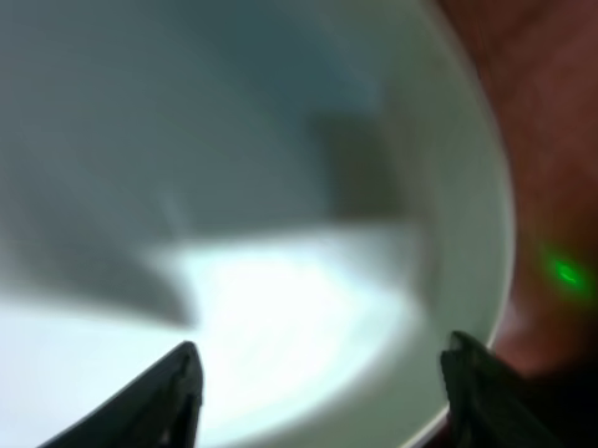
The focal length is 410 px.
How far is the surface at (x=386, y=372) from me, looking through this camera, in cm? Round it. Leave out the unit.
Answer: 12
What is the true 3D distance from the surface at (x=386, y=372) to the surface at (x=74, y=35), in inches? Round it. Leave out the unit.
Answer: 5
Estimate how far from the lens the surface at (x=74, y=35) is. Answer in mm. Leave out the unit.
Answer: 70
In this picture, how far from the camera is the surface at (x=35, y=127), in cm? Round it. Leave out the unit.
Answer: 8
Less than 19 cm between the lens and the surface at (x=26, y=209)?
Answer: Yes
